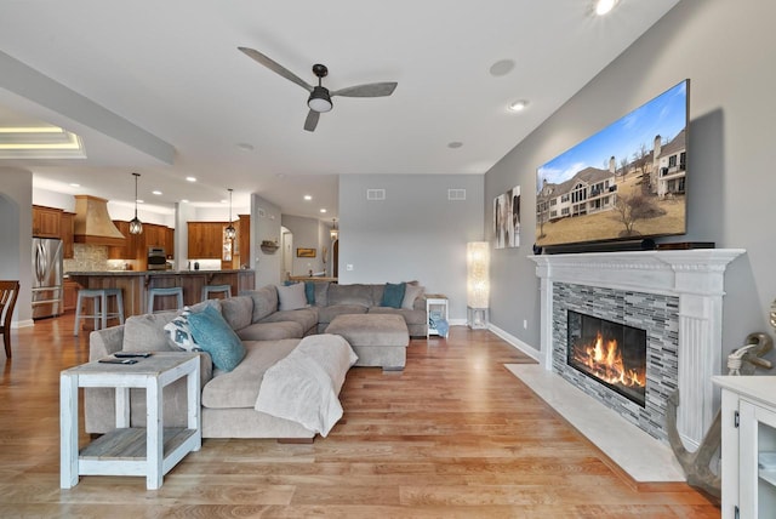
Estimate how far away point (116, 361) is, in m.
1.742
